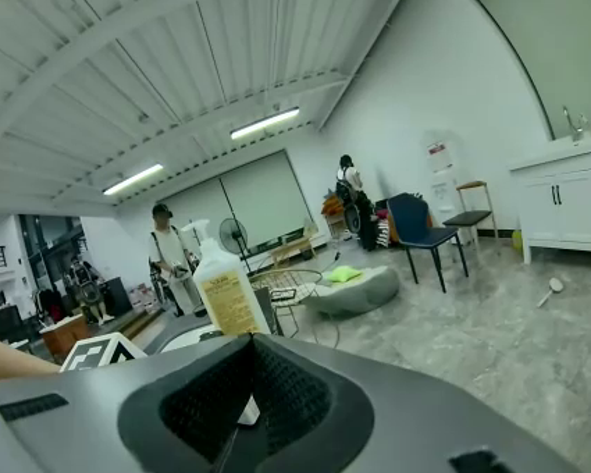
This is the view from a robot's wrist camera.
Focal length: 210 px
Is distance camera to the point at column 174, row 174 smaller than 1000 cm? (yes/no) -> Yes
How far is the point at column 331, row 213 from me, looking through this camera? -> 484 cm
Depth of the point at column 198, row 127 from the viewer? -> 282 cm
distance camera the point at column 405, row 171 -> 313 cm
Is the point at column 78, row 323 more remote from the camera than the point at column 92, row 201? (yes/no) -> No
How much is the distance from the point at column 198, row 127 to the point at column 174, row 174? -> 213 cm
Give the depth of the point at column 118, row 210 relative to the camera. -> 395 cm
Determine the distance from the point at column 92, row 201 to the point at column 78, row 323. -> 267 cm
